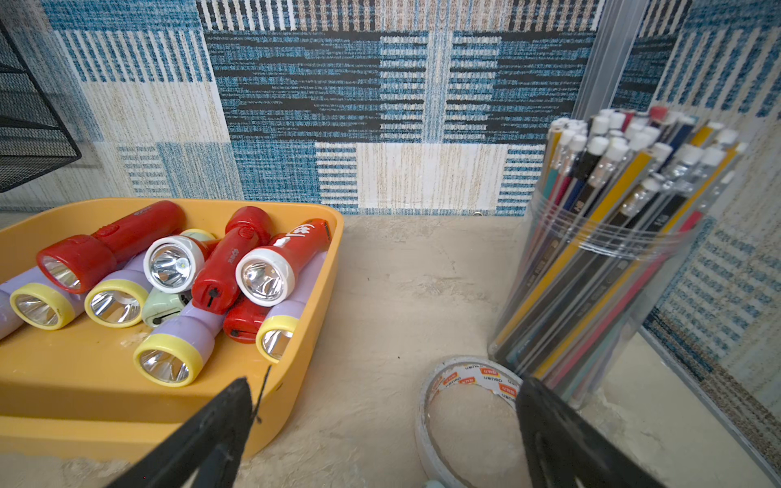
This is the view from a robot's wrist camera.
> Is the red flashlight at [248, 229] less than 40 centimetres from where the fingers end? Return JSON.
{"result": true}
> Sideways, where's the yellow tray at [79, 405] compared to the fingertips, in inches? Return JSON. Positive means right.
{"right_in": -9.3}
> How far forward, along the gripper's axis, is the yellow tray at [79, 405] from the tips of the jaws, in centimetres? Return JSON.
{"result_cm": 7.1}
